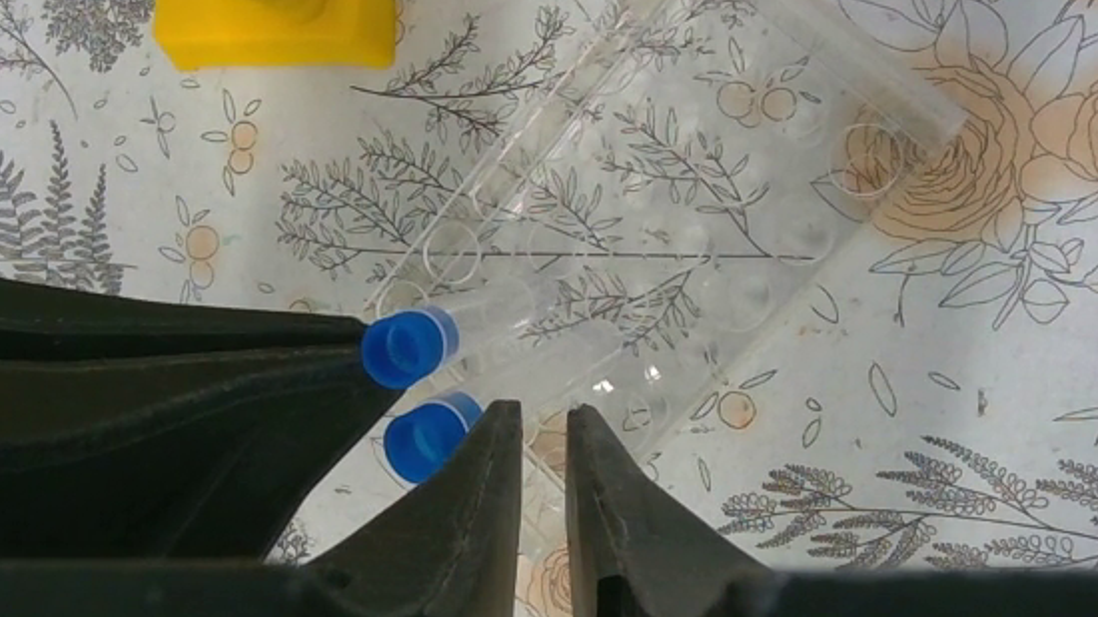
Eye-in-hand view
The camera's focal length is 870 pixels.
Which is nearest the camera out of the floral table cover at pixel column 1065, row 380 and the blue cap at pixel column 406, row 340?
blue cap
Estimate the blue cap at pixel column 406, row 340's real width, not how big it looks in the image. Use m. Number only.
0.012
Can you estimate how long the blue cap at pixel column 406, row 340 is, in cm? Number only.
1.8
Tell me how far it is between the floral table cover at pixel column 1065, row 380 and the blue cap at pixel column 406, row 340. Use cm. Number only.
14.6
